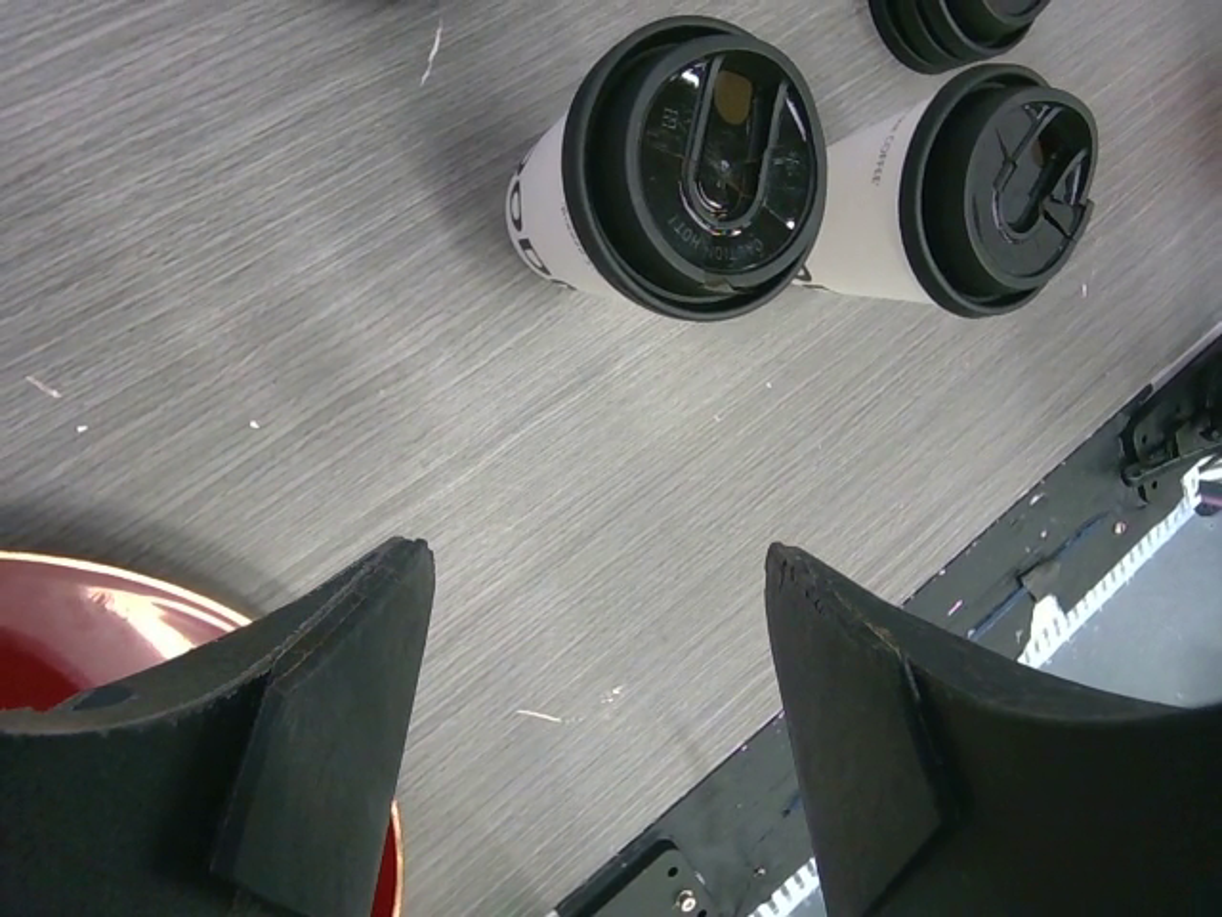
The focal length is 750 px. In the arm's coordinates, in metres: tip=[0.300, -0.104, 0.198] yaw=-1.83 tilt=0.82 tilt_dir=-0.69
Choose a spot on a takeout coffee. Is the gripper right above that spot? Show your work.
Takeout coffee: pixel (961, 205)
Where the gripper would land: (421, 444)
Gap right in the picture ≈ 0.163 m
Gap up in the picture ≈ 0.089 m
Picture right, in the arm's axes = (cos(yaw), sin(yaw)) = (cos(-1.83), sin(-1.83)) = (-0.256, -0.967)
Picture up, in the arm's axes = (-sin(yaw), cos(yaw)) = (0.967, -0.256)
Move = gap right × picture right + gap up × picture up = 0.163 × (-0.256, -0.967) + 0.089 × (0.967, -0.256) = (0.044, -0.180) m
Target = tip + move = (0.300, -0.104) + (0.044, -0.180) = (0.344, -0.284) m
Distance to move = √(0.044² + (-0.180)²) = 0.185 m
Lined up (within 0.02 m)? 0.185 ≥ 0.02, so no
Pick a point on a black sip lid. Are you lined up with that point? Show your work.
Black sip lid: pixel (936, 37)
Where the gripper would land: (421, 444)
Gap right in the picture ≈ 0.249 m
Gap up in the picture ≈ 0.190 m
Picture right, in the arm's axes = (cos(yaw), sin(yaw)) = (cos(-1.83), sin(-1.83)) = (-0.256, -0.967)
Picture up, in the arm's axes = (-sin(yaw), cos(yaw)) = (0.967, -0.256)
Move = gap right × picture right + gap up × picture up = 0.249 × (-0.256, -0.967) + 0.190 × (0.967, -0.256) = (0.120, -0.289) m
Target = tip + move = (0.300, -0.104) + (0.120, -0.289) = (0.420, -0.393) m
Distance to move = √(0.120² + (-0.289)²) = 0.313 m
Lined up (within 0.02 m)? 0.313 ≥ 0.02, so no
